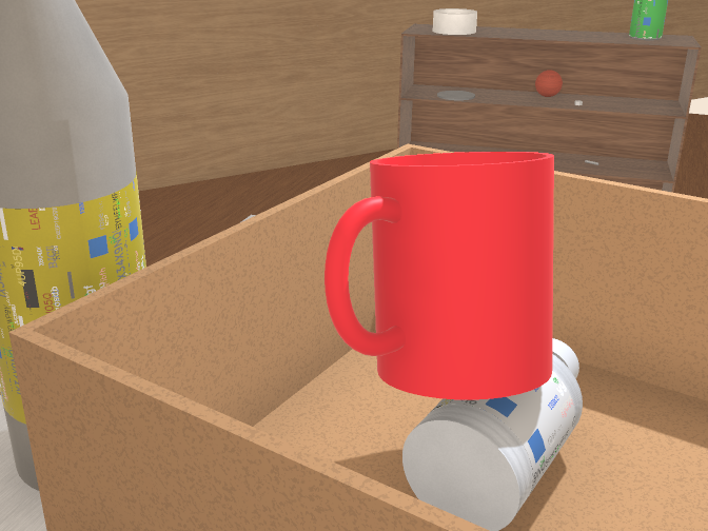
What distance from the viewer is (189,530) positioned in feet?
0.897

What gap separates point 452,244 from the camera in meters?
0.328

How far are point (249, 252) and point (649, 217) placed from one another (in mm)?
222

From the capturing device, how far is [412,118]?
2.223m

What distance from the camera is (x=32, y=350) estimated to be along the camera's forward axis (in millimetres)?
289

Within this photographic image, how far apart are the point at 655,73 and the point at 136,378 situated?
6.582 ft

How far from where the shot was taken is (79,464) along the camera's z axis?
299mm

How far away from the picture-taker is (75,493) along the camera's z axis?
1.014 ft

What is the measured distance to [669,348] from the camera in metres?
0.469

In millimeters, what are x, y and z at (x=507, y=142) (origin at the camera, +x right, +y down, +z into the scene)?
(414, -332, 2185)

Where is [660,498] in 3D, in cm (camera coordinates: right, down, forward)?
(14.8, 11.3, 39.1)

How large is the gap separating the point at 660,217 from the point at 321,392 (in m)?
0.213

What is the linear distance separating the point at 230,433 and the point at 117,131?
0.522 ft

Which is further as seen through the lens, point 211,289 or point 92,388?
point 211,289

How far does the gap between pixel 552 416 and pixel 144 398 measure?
20.0cm

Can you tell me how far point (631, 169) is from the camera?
2038 mm

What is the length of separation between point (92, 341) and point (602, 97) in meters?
1.942

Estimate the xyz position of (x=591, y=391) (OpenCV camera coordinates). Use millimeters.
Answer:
(139, 74, 475)

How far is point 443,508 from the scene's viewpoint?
37.1 cm
